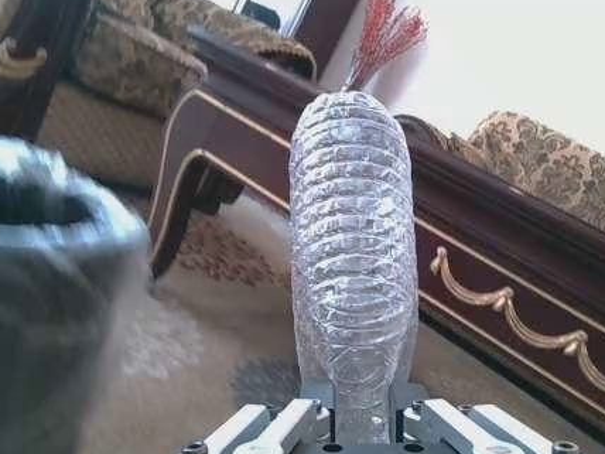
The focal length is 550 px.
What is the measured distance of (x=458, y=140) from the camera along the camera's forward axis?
219.2cm

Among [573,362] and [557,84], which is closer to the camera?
[573,362]

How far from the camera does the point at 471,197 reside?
2.564 ft

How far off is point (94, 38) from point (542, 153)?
1937 mm

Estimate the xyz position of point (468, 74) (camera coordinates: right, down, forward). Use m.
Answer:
(0.905, -0.828, 3.023)

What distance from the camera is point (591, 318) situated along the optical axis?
69.7 cm

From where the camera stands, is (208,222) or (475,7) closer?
(208,222)

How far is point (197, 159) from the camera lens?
1089 mm

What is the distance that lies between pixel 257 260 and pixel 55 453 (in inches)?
55.01

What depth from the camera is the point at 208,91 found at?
3.547ft

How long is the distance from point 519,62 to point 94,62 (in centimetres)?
226.4

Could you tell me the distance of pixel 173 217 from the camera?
1115 millimetres

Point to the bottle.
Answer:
[354, 266]

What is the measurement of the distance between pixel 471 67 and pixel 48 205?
292.6 cm

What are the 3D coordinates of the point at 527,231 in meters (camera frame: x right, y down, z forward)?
(0.307, 0.006, 0.738)

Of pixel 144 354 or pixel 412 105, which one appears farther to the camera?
pixel 412 105

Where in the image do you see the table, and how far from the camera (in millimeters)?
(523,280), 747 millimeters

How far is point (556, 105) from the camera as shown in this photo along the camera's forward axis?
9.072ft

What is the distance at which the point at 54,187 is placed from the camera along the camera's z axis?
45.8cm
